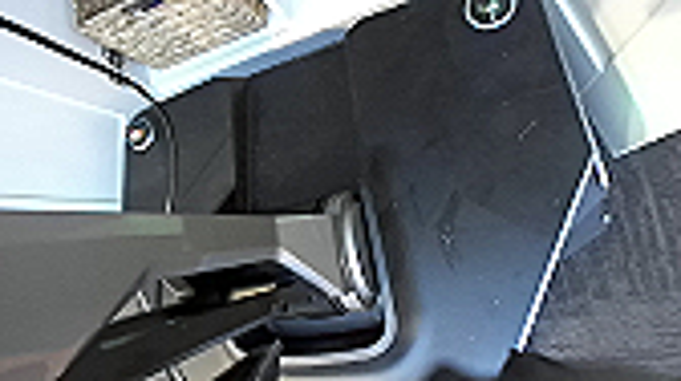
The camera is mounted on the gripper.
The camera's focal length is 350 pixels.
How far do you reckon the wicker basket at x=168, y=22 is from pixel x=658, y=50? 28.6 in
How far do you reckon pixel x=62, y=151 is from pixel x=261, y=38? 17.1 in
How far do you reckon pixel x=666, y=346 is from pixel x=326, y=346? 20.7 in
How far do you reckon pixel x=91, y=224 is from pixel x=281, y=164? 14.7 in
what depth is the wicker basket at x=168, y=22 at 26.0 in
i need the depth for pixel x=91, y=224 5.4 in
